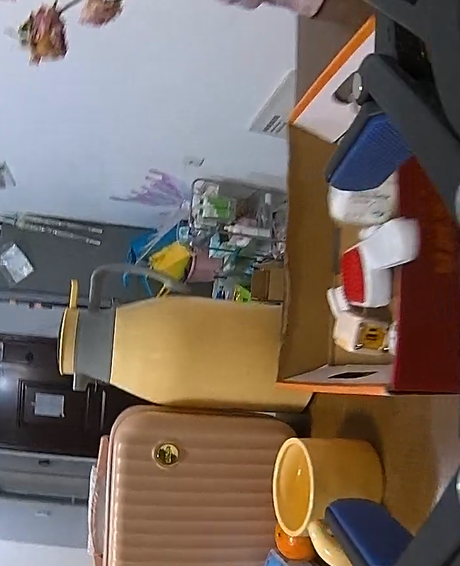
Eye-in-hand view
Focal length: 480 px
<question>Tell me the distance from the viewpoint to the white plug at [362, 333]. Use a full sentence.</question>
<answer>Looking through the camera, the white plug at [362, 333] is about 429 mm away.</answer>
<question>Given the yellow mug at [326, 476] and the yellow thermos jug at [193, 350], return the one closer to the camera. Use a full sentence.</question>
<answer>In the depth comparison of the yellow mug at [326, 476] and the yellow thermos jug at [193, 350], the closer one is the yellow mug.</answer>
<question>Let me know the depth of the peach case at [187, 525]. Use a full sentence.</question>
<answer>In this image, the depth of the peach case at [187, 525] is roughly 512 mm.</answer>
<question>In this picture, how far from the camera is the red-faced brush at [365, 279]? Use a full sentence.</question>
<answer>Measured from the camera, the red-faced brush at [365, 279] is 380 mm away.</answer>
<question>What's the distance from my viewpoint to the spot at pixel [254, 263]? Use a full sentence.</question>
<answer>The range from the camera to the spot at pixel [254, 263] is 2666 mm.</answer>
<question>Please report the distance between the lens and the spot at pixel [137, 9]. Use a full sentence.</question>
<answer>The distance between the lens and the spot at pixel [137, 9] is 1082 mm.</answer>
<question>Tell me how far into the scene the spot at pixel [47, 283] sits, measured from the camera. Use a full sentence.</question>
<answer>From the viewpoint of this photo, the spot at pixel [47, 283] is 3012 mm away.</answer>
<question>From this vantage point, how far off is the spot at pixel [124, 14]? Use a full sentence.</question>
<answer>Looking through the camera, the spot at pixel [124, 14] is about 1103 mm away.</answer>
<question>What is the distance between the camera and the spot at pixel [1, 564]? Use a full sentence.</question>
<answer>The scene depth at the spot at pixel [1, 564] is 2220 mm.</answer>
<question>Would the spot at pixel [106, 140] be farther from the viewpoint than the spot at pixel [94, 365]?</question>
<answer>yes</answer>
